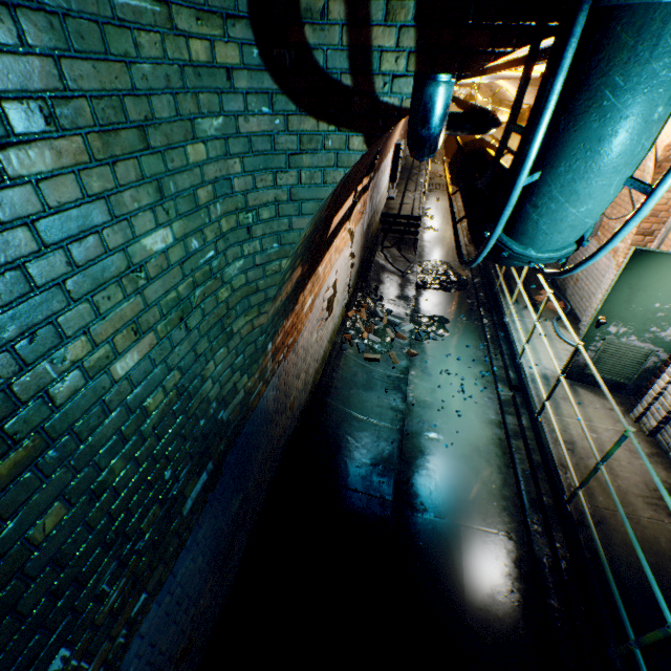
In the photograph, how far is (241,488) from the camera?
284cm

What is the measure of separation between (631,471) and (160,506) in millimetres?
5004

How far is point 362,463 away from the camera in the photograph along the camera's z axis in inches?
191

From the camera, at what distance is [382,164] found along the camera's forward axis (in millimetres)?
9000

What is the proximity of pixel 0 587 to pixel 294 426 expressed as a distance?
3346 millimetres

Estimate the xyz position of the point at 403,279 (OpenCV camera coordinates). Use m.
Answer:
(1.94, -1.61, 9.61)

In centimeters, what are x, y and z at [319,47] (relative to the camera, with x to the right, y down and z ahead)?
(-8, -145, 169)

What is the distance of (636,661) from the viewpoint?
8.68 ft

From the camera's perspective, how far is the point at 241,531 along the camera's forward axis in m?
3.01

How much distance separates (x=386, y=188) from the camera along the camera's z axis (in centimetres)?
1234

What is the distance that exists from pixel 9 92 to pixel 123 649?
2284mm

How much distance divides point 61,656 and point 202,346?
1350mm

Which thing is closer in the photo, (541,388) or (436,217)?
(541,388)

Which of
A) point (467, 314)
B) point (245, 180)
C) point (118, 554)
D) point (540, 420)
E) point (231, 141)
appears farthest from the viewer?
point (467, 314)

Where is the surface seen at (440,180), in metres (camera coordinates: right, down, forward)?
(6.46, -9.48, 20.56)

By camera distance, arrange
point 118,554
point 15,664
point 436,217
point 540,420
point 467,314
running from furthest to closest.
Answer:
point 436,217
point 467,314
point 540,420
point 118,554
point 15,664

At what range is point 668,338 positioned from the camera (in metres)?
4.34

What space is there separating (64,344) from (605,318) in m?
5.66

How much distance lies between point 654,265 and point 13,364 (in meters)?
5.68

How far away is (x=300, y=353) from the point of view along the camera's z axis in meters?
3.99

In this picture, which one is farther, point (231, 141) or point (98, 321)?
point (231, 141)

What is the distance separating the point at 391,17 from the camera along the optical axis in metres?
1.60

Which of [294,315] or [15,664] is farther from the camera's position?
[294,315]
